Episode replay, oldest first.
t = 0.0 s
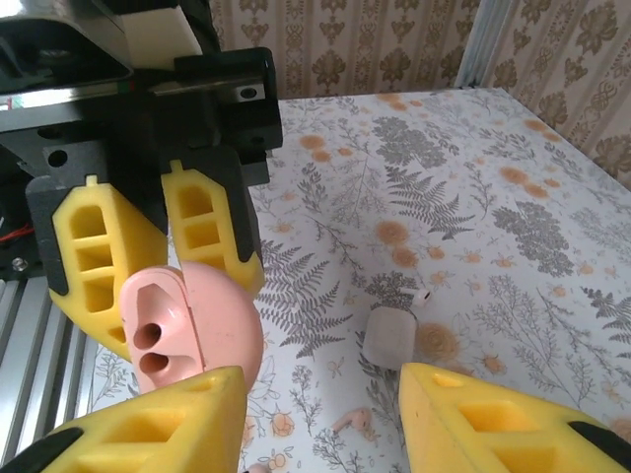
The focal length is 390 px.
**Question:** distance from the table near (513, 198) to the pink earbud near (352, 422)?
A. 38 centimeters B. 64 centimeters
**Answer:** A. 38 centimeters

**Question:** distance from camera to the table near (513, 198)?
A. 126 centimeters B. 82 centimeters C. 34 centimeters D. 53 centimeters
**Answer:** D. 53 centimeters

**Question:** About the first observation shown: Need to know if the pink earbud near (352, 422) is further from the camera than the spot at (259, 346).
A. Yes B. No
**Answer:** A. Yes

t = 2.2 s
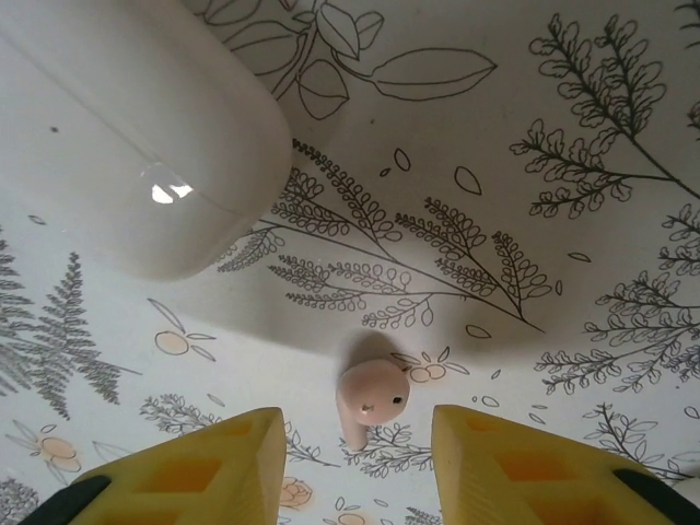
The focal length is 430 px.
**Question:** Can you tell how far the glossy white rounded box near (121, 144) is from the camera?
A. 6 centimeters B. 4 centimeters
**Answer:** A. 6 centimeters

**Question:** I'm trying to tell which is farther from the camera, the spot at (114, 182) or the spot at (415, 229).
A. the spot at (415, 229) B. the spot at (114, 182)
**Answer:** A. the spot at (415, 229)

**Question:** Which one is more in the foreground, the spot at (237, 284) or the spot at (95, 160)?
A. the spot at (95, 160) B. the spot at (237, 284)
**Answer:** A. the spot at (95, 160)

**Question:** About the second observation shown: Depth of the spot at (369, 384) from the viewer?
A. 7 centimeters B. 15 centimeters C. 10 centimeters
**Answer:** C. 10 centimeters

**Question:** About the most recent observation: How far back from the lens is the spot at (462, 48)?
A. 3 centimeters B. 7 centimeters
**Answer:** B. 7 centimeters

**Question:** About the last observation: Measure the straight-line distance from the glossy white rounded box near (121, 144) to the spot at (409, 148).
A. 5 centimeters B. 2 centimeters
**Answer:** A. 5 centimeters

